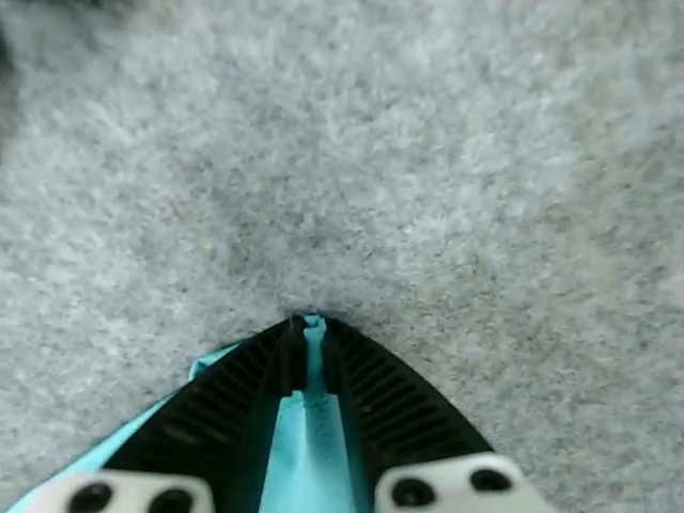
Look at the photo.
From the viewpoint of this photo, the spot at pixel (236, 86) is 10.1 centimeters away.
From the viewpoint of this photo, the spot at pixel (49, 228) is 12.1 centimeters away.
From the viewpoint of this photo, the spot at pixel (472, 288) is 12.4 centimeters away.
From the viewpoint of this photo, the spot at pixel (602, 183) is 10.9 centimeters away.
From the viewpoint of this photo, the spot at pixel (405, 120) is 10.3 centimeters away.
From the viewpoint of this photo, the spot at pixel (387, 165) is 10.8 centimeters away.
